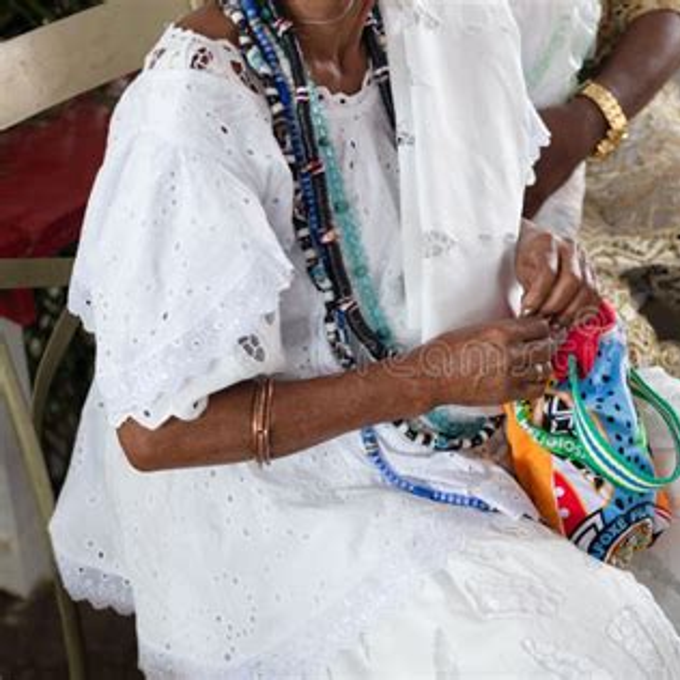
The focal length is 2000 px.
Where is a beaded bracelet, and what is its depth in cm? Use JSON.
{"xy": [263, 420], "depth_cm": 143.9}
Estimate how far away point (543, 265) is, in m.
1.531
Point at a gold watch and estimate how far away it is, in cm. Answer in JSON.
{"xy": [610, 117], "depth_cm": 185.7}
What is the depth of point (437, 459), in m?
1.555
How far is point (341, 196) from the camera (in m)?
1.503
